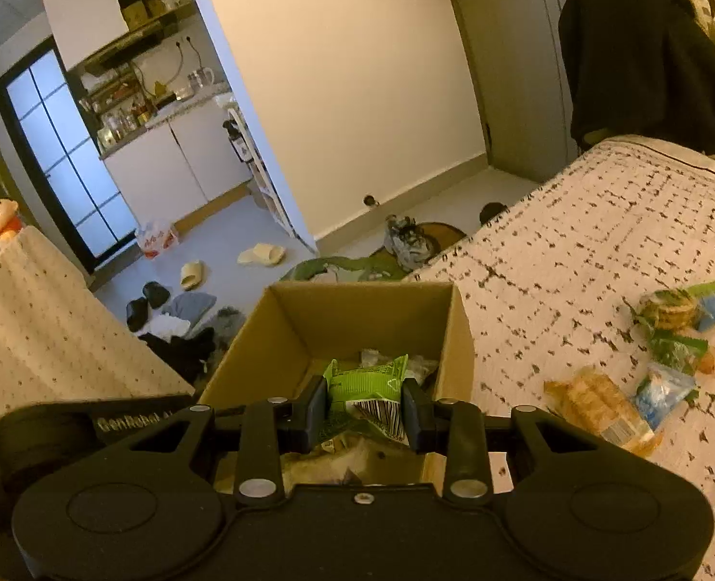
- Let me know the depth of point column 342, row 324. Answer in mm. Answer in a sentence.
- From where the picture was taken, point column 342, row 324 is about 289mm away.
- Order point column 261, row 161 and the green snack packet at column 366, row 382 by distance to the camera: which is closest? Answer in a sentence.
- Between point column 261, row 161 and the green snack packet at column 366, row 382, the lens is nearest to the green snack packet at column 366, row 382.
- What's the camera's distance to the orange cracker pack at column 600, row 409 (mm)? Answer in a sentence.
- The z-distance from the camera to the orange cracker pack at column 600, row 409 is 179mm.
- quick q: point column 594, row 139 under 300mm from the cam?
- No
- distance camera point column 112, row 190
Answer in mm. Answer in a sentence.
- The distance between the lens and point column 112, row 190 is 2225mm.
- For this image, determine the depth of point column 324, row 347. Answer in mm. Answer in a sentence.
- The camera sees point column 324, row 347 at a depth of 320mm.
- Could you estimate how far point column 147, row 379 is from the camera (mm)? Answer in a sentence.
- The distance between the camera and point column 147, row 379 comes out to 586mm.
